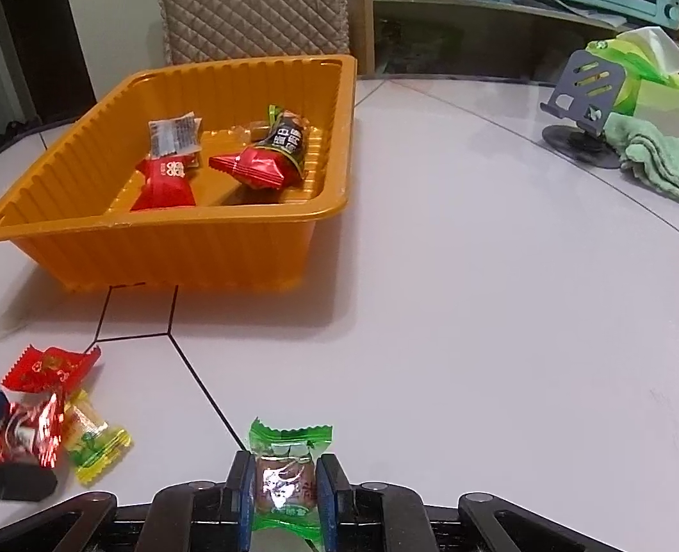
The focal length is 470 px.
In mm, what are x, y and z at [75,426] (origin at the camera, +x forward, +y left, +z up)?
(186, 120, -66)

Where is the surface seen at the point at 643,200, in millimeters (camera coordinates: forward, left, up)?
(354, -265, 75)

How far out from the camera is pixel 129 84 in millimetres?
389

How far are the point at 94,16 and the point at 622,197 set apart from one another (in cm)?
135.3

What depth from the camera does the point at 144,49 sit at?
3.927ft

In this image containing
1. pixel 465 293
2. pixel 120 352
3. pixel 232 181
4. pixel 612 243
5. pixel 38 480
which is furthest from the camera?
pixel 232 181

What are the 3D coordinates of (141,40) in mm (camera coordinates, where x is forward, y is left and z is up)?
(1176, 535, 701)

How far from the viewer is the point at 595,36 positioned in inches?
36.53

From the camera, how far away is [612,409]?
0.205m

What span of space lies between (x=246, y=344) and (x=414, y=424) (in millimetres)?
94

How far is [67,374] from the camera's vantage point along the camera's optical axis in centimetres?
19.8

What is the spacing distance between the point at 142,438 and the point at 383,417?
0.111 meters

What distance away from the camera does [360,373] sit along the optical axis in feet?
0.737

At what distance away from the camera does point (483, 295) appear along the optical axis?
264 mm

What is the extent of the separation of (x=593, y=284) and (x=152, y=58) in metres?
1.336

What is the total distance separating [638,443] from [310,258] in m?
0.211

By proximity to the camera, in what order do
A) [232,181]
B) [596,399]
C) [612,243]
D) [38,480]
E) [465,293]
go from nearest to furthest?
[38,480]
[596,399]
[465,293]
[612,243]
[232,181]

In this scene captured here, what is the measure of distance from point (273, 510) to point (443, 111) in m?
0.438

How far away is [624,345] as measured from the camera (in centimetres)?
23.5

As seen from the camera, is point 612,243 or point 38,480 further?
point 612,243

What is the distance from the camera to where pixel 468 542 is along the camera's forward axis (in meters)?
0.076

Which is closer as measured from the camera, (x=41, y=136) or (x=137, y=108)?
(x=137, y=108)
